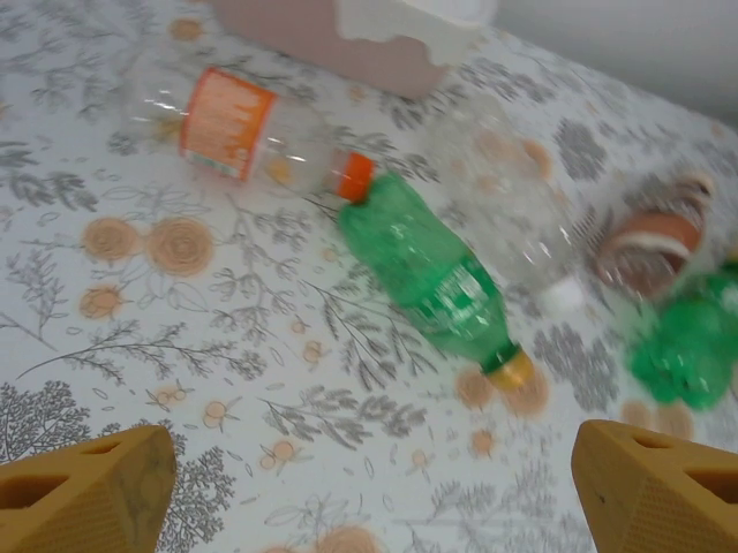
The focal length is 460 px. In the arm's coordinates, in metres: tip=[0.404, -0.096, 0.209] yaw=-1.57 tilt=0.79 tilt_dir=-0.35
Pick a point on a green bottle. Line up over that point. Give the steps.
Green bottle: pixel (685, 360)
Spot straight below the gripper: (268, 422)
Gap right in the picture ~ 0.296 m
Gap up in the picture ~ 0.038 m
Picture right, in the arm's axes = (cos(yaw), sin(yaw)) = (cos(-1.57), sin(-1.57)) = (0.001, -1.000)
Picture up, in the arm's axes = (-sin(yaw), cos(yaw)) = (1.000, 0.001)
Move = gap right * picture right + gap up * picture up = 0.296 * (0.001, -1.000) + 0.038 * (1.000, 0.001) = (0.038, -0.296) m
Goal = tip + move = (0.404, -0.096) + (0.038, -0.296) = (0.442, -0.392) m
Distance to move = sqrt(0.038**2 + (-0.296)**2) = 0.298 m
Lined up already (within 0.02 m)? 0.298 >= 0.02, so no
